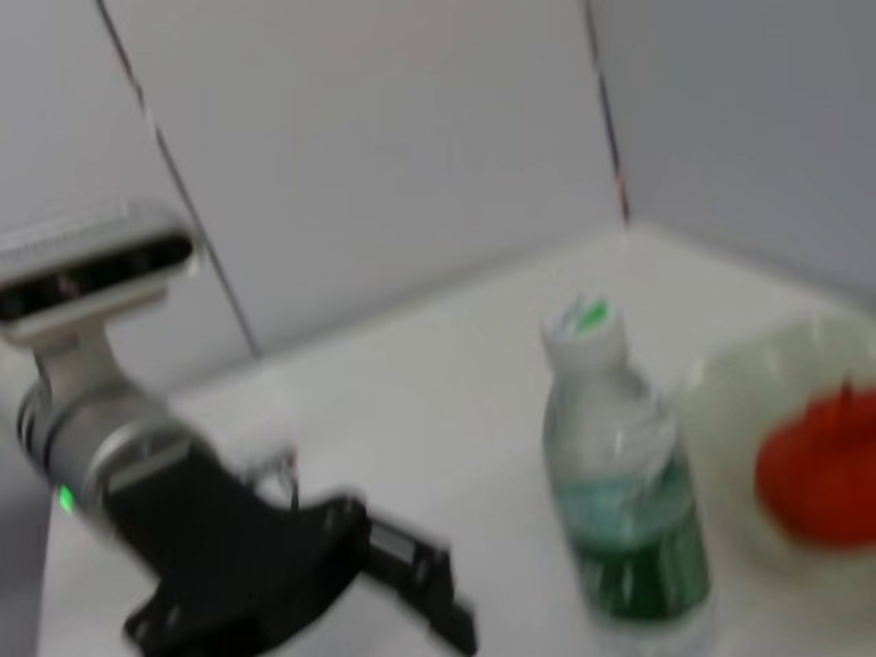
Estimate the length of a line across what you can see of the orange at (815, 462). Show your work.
Real span ~ 7.0 cm
Opposite edges: (815, 398), (815, 546)
Span in the image = 546 - 398 = 148 px
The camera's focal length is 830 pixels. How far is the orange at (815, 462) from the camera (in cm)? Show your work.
Depth = focal length * real span / span in the image = 830 * 7.0 / 148 = 39.3 cm
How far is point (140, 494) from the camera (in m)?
0.32
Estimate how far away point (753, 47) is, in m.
0.61
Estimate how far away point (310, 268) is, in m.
0.81
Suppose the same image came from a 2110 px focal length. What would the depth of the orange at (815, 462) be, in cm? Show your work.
Depth = focal length * real span / span in the image = 2110 * 7.0 / 148 = 99.8 cm
